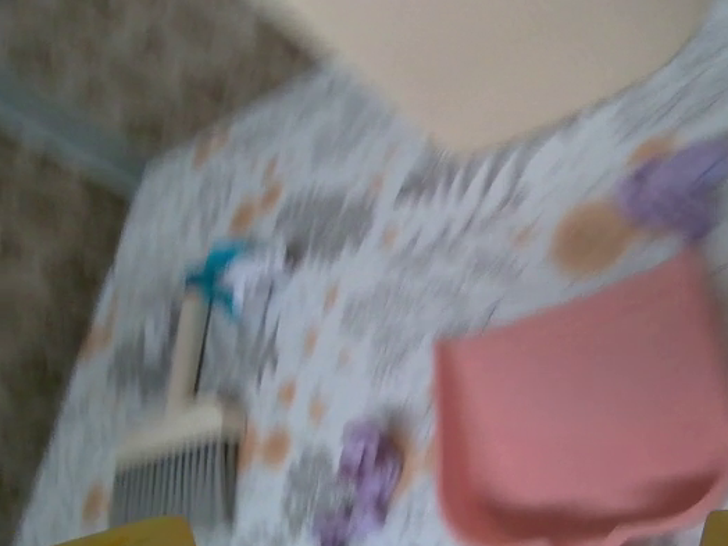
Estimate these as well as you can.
Sweeping the pink dustpan @ (593, 418) closer to the purple scrap @ (357, 480): fingers go on which side of the pink dustpan @ (593, 418), right or left, in the camera view? -> right
In a selfie-style mirrored version of this photo, is the pink dustpan @ (593, 418) on the right side? -> no
